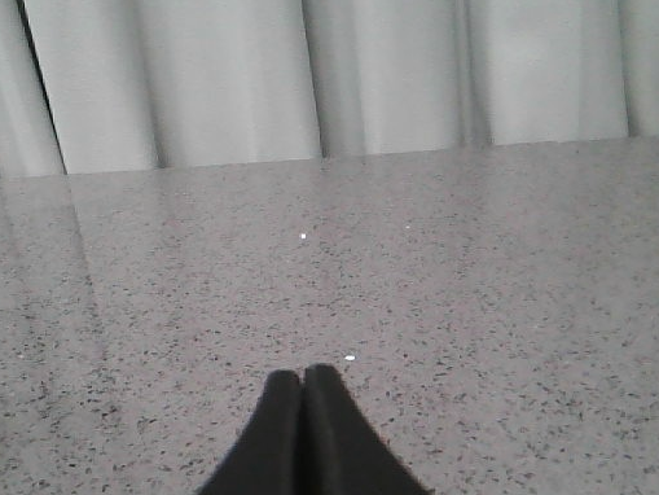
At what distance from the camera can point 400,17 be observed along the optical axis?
1.933ft

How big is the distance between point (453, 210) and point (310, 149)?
214 millimetres

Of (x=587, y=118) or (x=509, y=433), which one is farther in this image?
(x=587, y=118)

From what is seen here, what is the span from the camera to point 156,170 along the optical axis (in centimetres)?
63.5

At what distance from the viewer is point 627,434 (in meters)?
0.242

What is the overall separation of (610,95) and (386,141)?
21.3 cm

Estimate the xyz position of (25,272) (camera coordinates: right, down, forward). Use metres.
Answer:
(-0.204, 0.017, 0.419)

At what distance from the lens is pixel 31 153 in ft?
2.101

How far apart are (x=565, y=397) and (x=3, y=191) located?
0.545 metres

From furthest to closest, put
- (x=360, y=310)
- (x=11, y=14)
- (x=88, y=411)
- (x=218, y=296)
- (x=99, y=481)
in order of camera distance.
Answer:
(x=11, y=14), (x=218, y=296), (x=360, y=310), (x=88, y=411), (x=99, y=481)

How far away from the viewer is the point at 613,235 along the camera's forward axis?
16.10 inches

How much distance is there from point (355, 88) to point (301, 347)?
1.237 ft

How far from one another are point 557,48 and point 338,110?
0.209 metres

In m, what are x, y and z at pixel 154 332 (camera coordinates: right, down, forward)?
(-0.093, 0.045, 0.333)

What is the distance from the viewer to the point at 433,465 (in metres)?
0.232

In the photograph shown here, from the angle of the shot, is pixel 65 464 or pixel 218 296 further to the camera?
pixel 218 296

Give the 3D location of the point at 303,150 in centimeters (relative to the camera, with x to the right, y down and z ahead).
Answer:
(-2.6, -9.7, 63.7)

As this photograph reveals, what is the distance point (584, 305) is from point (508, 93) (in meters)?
0.341

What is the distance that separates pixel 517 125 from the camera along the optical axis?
2.060 ft

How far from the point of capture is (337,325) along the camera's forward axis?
1.075 feet

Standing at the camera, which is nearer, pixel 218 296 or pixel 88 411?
pixel 88 411

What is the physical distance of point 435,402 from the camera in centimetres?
26.5

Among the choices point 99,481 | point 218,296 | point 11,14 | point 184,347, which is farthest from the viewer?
point 11,14
